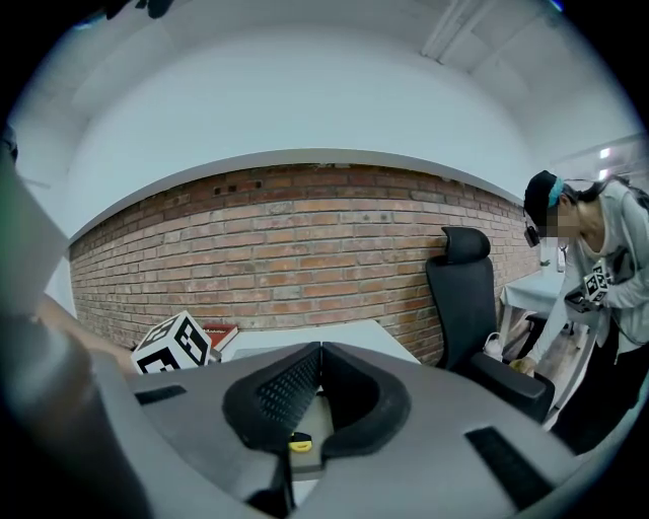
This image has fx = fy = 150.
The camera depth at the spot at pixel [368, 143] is 0.47 m.
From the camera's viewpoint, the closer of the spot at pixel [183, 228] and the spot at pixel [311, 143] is the spot at pixel [311, 143].
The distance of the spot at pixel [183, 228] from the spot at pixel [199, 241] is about 0.12 m.
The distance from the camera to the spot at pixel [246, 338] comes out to 0.52 m.
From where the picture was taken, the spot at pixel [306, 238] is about 0.59 m away.
